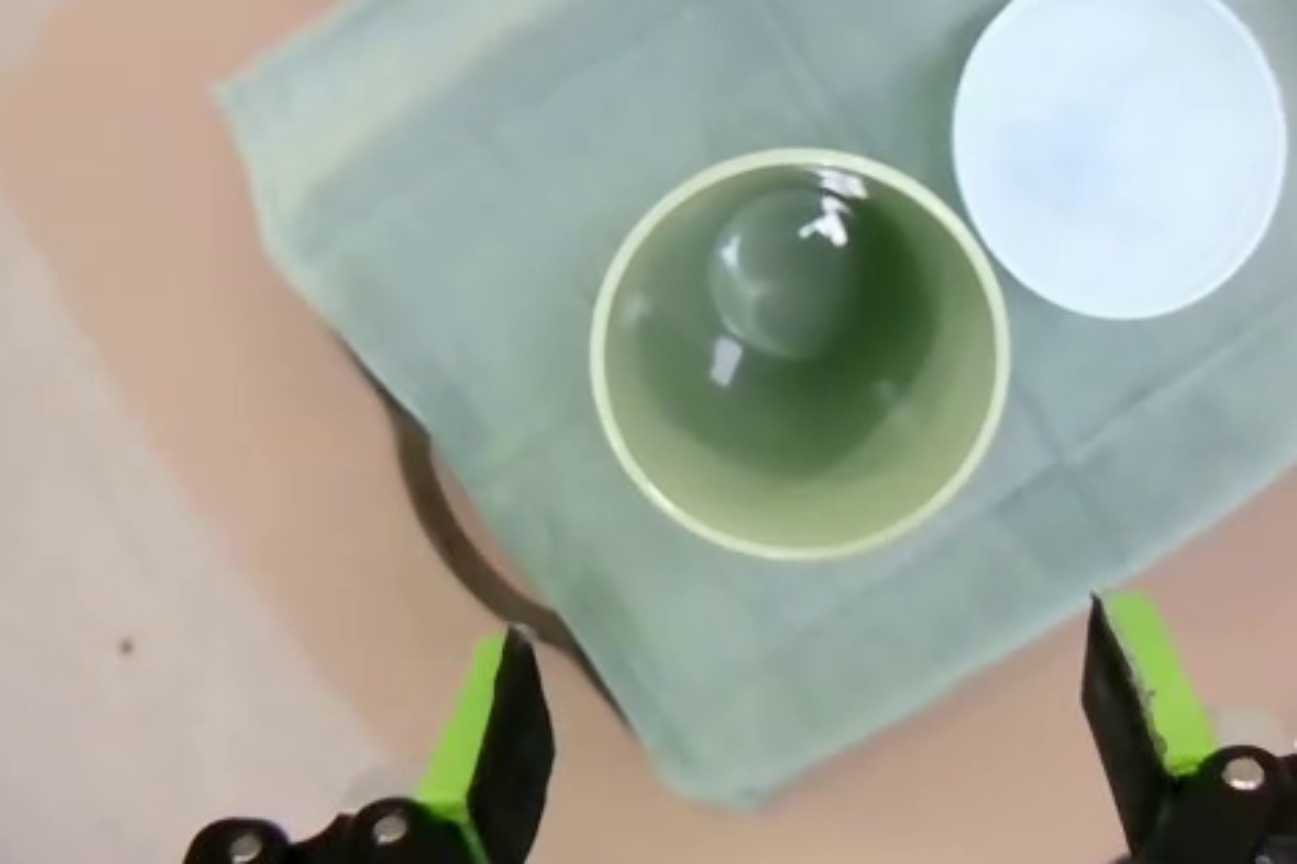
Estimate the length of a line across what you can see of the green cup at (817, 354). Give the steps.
True size: about 8.6 cm
Edges: (591, 354), (1005, 354)
Size in the image = 1005 - 591 = 414 px
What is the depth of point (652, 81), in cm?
34.9
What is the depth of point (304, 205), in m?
0.348
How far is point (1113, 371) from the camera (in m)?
0.360
